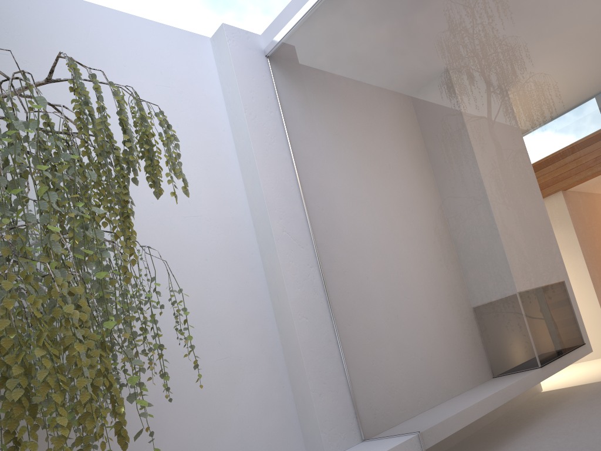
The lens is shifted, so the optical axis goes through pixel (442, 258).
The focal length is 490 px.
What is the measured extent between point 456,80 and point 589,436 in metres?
1.87

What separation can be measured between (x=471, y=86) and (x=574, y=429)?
5.75 feet

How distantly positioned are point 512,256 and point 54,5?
2.91 metres

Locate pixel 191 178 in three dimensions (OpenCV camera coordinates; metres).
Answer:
(-1.54, -0.49, 3.04)

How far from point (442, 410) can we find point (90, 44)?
115 inches

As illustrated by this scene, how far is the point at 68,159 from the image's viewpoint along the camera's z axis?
1384 millimetres

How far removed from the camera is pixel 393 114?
285 cm

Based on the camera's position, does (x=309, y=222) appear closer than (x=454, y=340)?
No

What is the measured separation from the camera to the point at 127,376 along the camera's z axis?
8.07 ft

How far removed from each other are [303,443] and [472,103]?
223cm

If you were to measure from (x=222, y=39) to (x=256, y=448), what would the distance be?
269cm

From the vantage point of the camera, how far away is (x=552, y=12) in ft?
7.30

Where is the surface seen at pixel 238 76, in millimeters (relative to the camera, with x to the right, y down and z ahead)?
(-1375, -1230, 3321)

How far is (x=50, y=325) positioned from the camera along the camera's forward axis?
105cm

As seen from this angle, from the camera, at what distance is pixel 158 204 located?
9.32ft

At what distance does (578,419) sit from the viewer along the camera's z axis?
226cm

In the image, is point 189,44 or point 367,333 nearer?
point 367,333

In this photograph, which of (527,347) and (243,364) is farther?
(243,364)

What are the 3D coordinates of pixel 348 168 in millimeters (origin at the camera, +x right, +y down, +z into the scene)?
(-584, -566, 3104)

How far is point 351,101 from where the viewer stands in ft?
10.0

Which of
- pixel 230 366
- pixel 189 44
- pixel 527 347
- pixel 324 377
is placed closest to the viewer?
pixel 527 347

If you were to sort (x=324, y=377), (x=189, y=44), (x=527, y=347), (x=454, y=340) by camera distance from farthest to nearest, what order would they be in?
(x=189, y=44) > (x=324, y=377) > (x=454, y=340) > (x=527, y=347)

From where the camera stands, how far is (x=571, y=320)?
2252 mm
